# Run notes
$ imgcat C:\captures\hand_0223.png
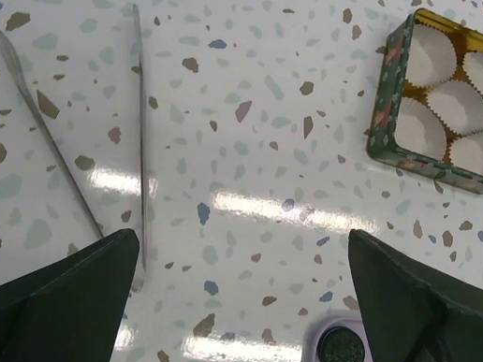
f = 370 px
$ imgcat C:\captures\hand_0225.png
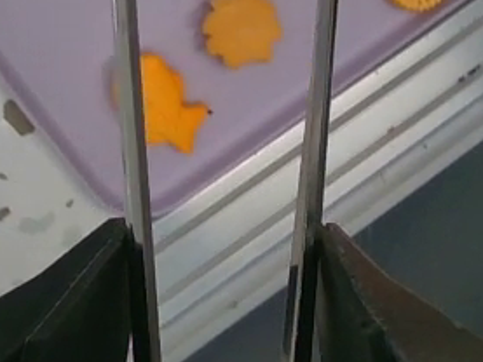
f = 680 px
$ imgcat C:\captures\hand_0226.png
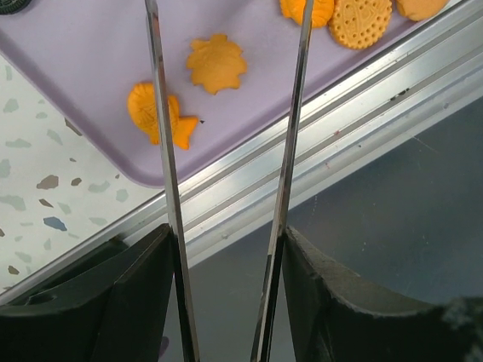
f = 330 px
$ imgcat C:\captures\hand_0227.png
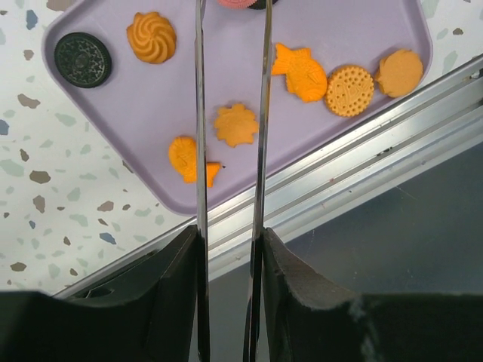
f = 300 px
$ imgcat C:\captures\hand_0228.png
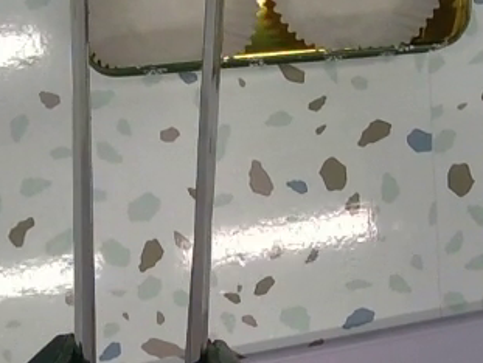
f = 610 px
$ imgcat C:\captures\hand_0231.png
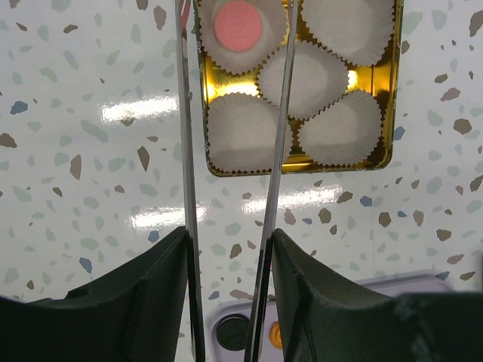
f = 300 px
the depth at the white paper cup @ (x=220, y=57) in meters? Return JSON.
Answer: {"answer_m": 0.268}
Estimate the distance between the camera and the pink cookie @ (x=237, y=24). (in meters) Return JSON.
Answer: {"answer_m": 0.271}
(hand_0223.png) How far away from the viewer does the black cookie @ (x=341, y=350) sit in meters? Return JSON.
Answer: {"answer_m": 0.358}
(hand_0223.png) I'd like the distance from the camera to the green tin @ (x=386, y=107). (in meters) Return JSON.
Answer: {"answer_m": 0.389}
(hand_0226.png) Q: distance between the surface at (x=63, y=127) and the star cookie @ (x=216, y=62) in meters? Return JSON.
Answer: {"answer_m": 0.133}
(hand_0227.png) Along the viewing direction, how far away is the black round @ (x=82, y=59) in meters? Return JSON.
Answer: {"answer_m": 0.253}
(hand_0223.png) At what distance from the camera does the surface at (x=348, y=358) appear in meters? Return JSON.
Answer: {"answer_m": 0.358}
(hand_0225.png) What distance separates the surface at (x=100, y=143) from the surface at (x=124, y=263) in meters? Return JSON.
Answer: {"answer_m": 0.245}
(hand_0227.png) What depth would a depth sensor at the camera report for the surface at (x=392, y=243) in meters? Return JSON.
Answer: {"answer_m": 0.373}
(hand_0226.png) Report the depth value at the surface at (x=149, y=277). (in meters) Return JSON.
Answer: {"answer_m": 0.105}
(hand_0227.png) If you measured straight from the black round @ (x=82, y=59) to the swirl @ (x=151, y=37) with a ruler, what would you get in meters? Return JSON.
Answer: {"answer_m": 0.064}
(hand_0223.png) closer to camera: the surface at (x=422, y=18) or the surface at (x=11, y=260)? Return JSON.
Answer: {"answer": "surface at (x=11, y=260)"}
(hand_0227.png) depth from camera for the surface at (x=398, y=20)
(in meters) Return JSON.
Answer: {"answer_m": 0.265}
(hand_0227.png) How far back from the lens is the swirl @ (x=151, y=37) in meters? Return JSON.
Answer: {"answer_m": 0.249}
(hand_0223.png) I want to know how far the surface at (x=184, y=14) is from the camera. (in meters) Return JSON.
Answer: {"answer_m": 0.398}
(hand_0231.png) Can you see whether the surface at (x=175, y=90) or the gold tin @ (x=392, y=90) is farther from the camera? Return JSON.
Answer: {"answer": "surface at (x=175, y=90)"}
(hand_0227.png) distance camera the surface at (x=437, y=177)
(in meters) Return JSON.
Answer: {"answer_m": 0.337}
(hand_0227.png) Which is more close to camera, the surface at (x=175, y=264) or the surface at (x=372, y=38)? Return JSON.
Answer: {"answer": "surface at (x=175, y=264)"}
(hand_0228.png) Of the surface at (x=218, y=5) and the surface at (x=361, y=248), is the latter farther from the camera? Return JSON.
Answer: {"answer": true}
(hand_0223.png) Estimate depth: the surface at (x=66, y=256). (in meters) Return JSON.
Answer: {"answer_m": 0.345}
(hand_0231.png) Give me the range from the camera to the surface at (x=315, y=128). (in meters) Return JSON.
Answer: {"answer_m": 0.291}
